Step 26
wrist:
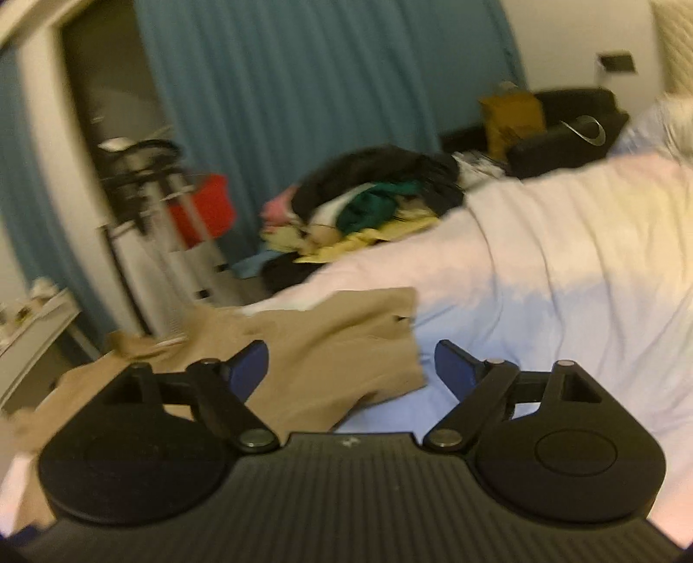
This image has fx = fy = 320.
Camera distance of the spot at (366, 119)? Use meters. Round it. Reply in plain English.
About 1.33 m.
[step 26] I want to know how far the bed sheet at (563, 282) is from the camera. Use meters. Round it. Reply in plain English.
I'd estimate 0.29 m.
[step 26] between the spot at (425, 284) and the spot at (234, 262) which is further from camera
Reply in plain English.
I'd go with the spot at (234, 262).
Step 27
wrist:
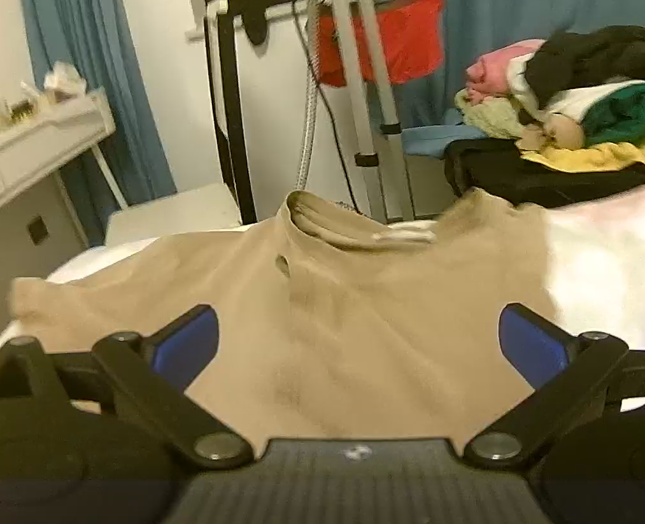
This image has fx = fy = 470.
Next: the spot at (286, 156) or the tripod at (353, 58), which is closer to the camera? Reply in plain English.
The tripod at (353, 58) is closest.
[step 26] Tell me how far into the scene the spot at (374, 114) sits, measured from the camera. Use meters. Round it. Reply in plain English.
Looks like 1.33 m.
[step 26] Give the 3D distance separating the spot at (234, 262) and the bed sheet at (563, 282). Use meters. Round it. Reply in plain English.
Looks like 1.22 m.
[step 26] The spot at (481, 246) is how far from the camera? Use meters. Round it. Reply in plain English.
It's 0.39 m away.
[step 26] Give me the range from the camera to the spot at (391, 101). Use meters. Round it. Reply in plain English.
The camera is 1.30 m from the spot at (391, 101).
